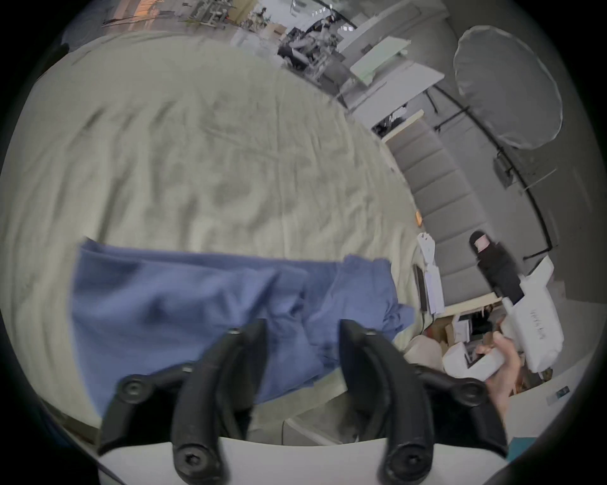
measured depth of point (207, 159)	20.2 centimetres
distance point (237, 132) to point (221, 129)	2.8 centimetres
point (237, 132) z-depth	25.2 centimetres
